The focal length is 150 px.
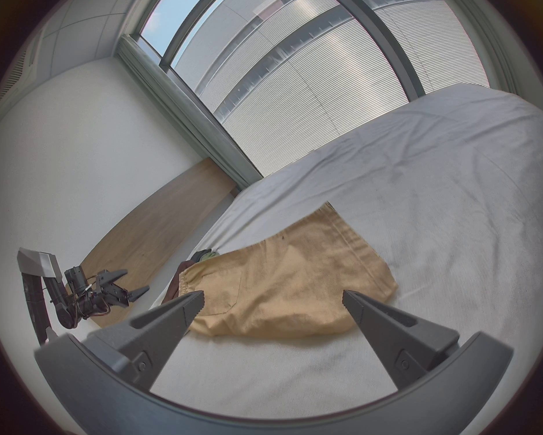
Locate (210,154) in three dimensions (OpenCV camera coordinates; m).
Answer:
(-0.559, -0.573, 1.258)

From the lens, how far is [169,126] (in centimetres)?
113.2

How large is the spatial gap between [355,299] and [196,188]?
1278 millimetres

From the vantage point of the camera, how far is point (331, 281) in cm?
19.2

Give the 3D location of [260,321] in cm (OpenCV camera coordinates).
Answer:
(-1.7, 15.4, 19.7)

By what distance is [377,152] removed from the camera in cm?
38.2

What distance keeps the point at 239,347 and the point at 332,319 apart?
18.2 cm

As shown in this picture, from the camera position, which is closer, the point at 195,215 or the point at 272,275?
the point at 272,275

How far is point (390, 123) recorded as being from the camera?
0.483 metres

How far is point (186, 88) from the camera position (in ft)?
3.347

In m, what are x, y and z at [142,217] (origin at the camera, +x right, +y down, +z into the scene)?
(-0.837, 0.001, 0.791)

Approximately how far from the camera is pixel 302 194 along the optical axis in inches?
19.90

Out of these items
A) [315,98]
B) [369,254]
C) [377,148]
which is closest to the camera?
[369,254]

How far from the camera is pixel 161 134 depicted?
1059mm

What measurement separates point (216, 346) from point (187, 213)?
0.979 metres

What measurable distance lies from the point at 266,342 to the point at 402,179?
39.5cm

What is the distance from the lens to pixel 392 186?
252mm

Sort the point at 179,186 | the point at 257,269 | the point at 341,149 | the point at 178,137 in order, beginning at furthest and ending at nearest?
the point at 178,137
the point at 179,186
the point at 341,149
the point at 257,269

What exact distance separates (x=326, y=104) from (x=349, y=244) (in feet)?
3.426

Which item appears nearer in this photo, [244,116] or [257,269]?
[257,269]

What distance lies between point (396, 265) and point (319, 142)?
1.080 m

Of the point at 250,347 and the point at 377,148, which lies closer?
the point at 250,347

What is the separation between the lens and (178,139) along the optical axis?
1.177 meters
